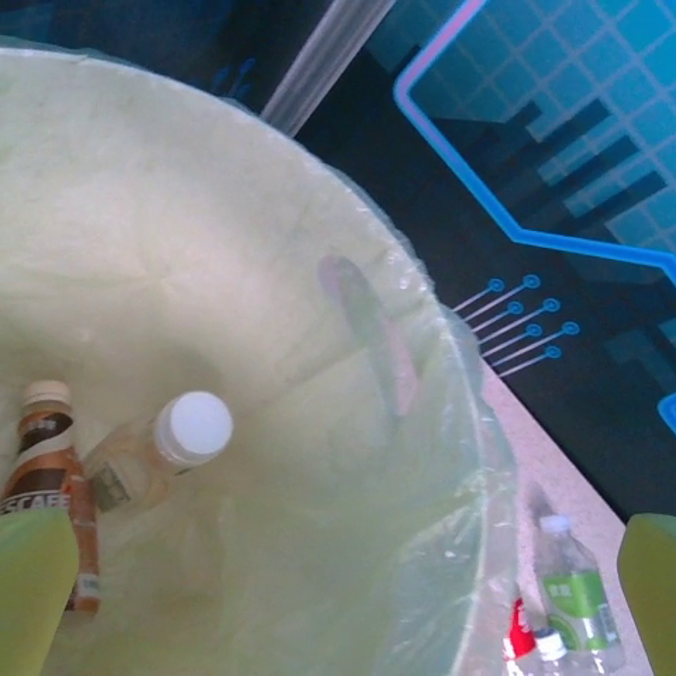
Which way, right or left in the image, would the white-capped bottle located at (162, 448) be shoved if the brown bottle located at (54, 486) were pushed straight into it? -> Right
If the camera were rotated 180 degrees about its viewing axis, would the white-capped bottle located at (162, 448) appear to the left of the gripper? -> No
